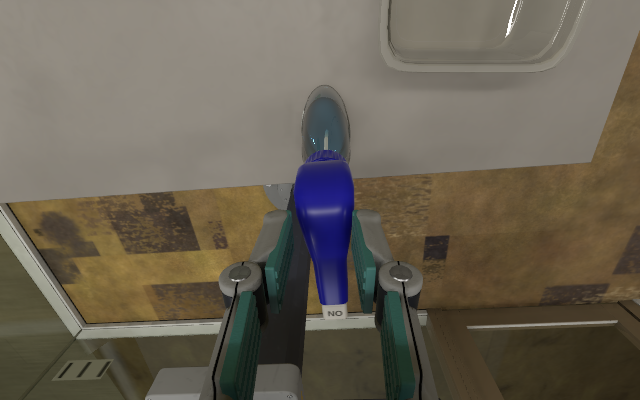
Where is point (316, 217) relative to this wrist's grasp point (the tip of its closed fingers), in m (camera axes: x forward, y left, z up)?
(0.014, 0.003, 0.013)

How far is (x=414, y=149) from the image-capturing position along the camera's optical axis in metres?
0.41

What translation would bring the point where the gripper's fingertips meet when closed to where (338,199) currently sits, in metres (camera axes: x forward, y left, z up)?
(0.013, -0.009, 0.022)

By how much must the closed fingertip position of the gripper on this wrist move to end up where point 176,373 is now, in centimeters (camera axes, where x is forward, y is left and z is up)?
(16.5, 15.2, -16.1)

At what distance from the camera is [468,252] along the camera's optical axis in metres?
1.41

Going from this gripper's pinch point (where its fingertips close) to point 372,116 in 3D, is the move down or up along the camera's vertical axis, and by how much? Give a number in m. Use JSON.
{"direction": "up", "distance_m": 0.136}

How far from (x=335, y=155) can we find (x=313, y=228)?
0.07 m

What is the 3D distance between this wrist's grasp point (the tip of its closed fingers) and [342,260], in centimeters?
3.0

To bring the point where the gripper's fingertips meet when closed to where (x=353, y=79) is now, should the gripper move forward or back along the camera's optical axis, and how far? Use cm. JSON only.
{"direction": "forward", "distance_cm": 23.2}

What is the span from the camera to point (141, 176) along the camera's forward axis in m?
0.43

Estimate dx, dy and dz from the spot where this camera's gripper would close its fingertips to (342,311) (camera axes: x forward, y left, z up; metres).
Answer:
(0.045, -0.013, -0.048)

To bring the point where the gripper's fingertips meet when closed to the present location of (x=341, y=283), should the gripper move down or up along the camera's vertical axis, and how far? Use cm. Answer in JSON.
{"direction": "down", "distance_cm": 2.7}

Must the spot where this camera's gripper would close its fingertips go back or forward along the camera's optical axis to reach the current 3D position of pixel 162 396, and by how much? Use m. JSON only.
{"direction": "forward", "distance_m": 0.147}

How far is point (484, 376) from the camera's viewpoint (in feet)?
4.12

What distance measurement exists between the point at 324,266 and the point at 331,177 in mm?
50

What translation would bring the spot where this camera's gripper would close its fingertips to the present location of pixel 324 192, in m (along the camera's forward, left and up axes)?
(0.015, -0.001, 0.026)

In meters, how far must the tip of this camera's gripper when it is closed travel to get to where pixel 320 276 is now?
0.04

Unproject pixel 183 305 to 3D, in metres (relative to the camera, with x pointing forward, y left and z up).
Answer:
(1.617, 0.778, -0.601)

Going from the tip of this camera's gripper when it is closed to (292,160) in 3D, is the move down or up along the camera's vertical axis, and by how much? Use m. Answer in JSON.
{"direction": "up", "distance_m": 0.080}
